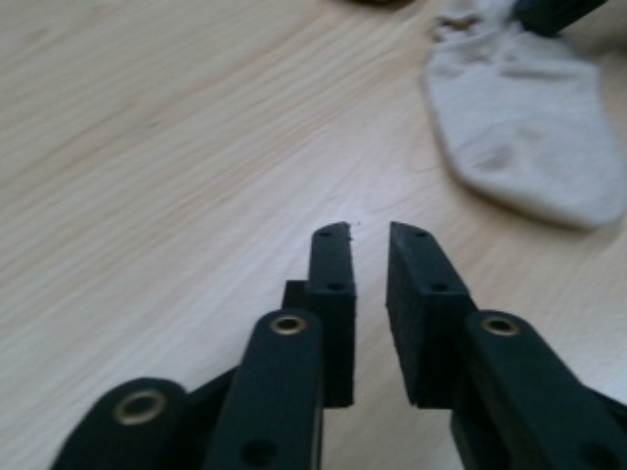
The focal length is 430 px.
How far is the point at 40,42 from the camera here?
0.243 meters

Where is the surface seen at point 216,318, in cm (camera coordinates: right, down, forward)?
(-3.4, 2.9, 14.8)

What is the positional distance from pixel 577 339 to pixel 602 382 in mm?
15

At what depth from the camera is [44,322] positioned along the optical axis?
14.9 cm

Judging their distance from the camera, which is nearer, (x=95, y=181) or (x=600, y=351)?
(x=600, y=351)

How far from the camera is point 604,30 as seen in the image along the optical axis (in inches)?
9.61

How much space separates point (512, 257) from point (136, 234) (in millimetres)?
146

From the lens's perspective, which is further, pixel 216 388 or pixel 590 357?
pixel 590 357

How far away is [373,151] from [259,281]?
8.0cm

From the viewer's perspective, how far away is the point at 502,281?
6.06 inches

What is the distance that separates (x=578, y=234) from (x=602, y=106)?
0.086 metres

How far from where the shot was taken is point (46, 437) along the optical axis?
5.06 inches

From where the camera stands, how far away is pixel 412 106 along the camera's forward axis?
208 millimetres

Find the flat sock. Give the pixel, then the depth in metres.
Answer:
[526,138], 0.194 metres

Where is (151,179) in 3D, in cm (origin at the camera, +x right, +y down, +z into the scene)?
(-6.9, -2.4, 18.4)

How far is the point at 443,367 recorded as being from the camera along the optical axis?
0.078 meters

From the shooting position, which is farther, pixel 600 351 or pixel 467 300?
pixel 600 351

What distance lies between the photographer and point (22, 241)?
0.168 meters
